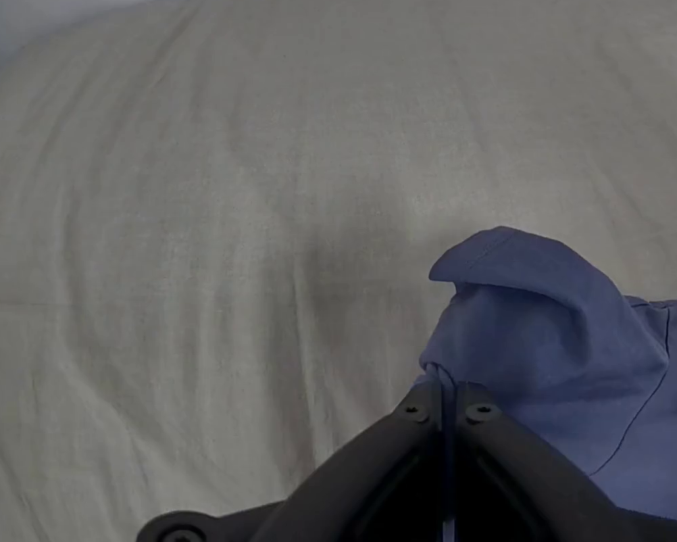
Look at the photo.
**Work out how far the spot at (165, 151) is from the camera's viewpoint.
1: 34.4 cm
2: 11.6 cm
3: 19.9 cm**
1: 34.4 cm

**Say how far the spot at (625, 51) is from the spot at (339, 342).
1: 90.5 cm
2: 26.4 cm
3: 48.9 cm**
3: 48.9 cm

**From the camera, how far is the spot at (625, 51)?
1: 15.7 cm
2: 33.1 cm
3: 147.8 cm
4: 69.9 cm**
2: 33.1 cm

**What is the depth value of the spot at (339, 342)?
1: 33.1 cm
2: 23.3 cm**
2: 23.3 cm

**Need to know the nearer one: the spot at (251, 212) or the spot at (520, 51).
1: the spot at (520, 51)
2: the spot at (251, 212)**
2: the spot at (251, 212)

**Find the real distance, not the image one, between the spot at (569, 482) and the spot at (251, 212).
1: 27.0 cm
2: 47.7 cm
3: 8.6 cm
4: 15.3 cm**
1: 27.0 cm

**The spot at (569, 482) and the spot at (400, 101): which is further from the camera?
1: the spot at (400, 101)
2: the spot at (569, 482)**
1: the spot at (400, 101)

